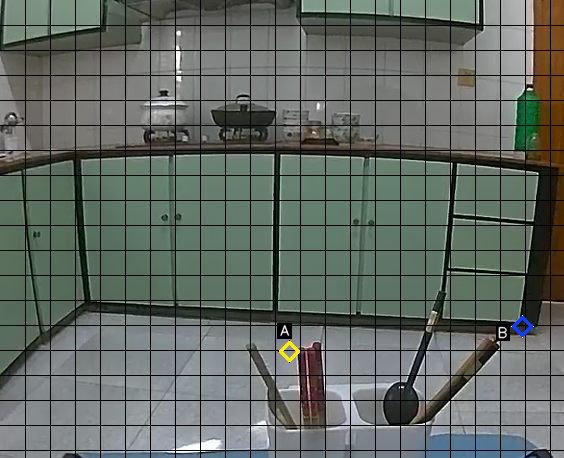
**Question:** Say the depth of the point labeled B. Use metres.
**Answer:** 2.10 meters

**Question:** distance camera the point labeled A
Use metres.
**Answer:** 1.98 meters

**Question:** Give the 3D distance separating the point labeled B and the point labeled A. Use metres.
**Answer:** 1.04 meters

